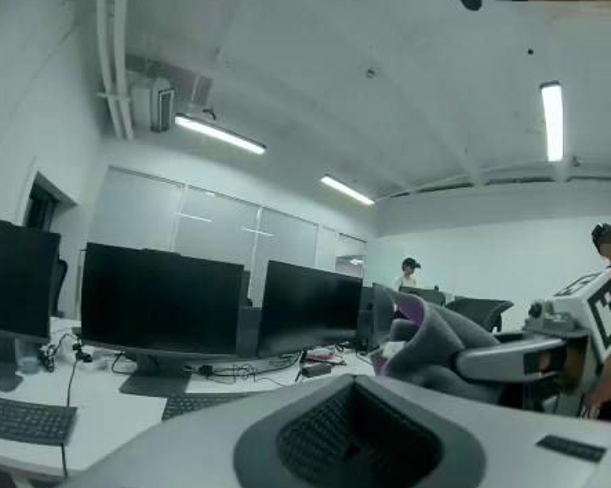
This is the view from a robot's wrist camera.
Operator: Estimate the true distance between the surface at (224,199) and the surface at (475,262). Measure in cm. Return JSON.
Robot: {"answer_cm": 431}
Operator: For this image, determine the depth of the surface at (395,159). Measure in cm. Return JSON.
Robot: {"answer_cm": 361}
Operator: Give me the range from the camera to the surface at (475,262). Measure in cm. Return JSON.
Robot: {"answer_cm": 283}
